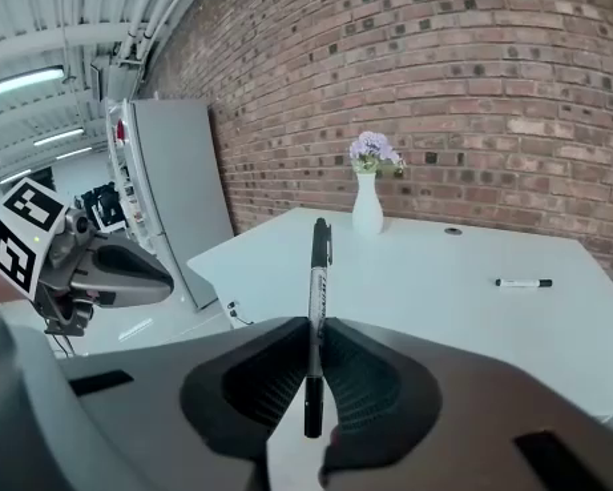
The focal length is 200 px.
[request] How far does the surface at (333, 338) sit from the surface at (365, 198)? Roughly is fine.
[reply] Close to 23 in.
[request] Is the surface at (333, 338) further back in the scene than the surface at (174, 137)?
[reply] no
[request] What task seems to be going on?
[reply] The gripper seems to be picking up or moving a marker.
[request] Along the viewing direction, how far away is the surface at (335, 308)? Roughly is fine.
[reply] Somewhere near 16 in.
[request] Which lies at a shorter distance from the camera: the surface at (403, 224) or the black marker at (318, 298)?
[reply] The black marker at (318, 298) is closer.
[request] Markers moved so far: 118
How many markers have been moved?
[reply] 118 markers
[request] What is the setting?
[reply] It is an indoor room with a white table beside a brick wall.
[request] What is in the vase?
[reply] Light purple flowers are in the white vase.
